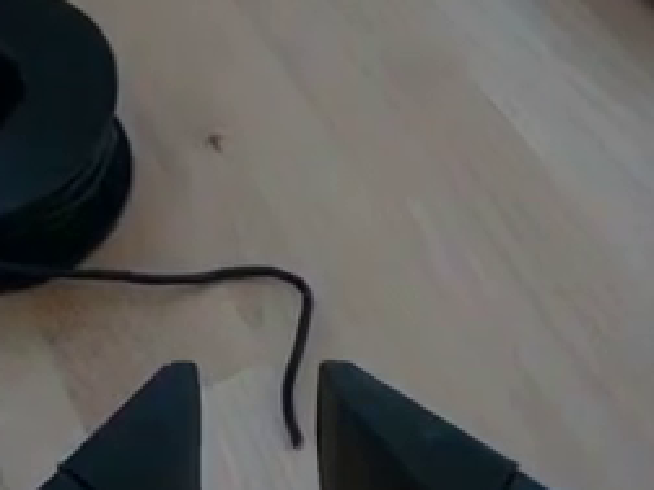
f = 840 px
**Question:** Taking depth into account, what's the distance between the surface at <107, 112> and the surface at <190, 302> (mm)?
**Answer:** 48 millimetres

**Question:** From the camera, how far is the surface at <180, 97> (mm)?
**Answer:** 221 millimetres

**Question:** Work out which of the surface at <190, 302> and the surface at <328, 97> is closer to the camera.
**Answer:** The surface at <190, 302>

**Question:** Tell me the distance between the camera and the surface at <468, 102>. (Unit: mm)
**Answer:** 229 millimetres

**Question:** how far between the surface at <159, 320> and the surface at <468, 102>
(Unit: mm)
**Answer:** 100 millimetres

